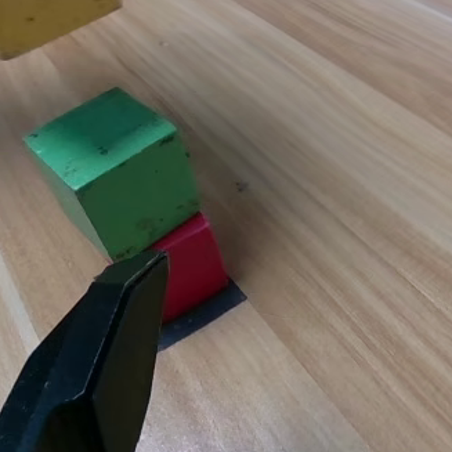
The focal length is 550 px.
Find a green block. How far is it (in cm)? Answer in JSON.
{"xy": [114, 159], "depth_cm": 17.0}
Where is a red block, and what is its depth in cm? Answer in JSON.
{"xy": [196, 274], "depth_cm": 20.9}
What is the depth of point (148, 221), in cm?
18.9
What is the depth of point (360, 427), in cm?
18.1
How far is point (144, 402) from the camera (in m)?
0.108
